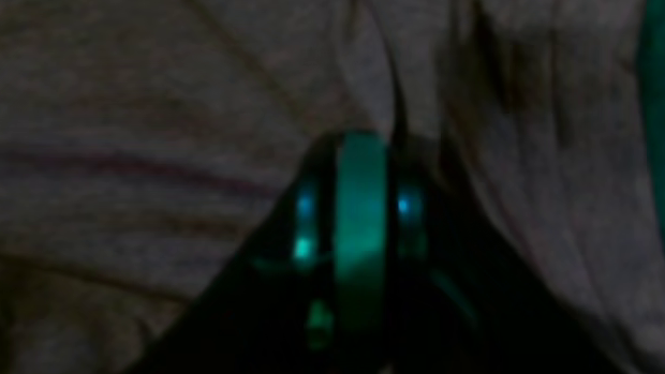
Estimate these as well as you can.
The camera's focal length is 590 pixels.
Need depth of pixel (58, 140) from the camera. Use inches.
It's 5.7in away.

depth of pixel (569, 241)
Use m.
Roughly 0.133m.

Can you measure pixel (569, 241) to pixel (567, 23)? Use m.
It's about 0.049m.

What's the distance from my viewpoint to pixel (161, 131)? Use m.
Depth: 0.141m.

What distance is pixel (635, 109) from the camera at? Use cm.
Close to 12.1cm.

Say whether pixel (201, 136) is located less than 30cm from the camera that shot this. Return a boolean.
true

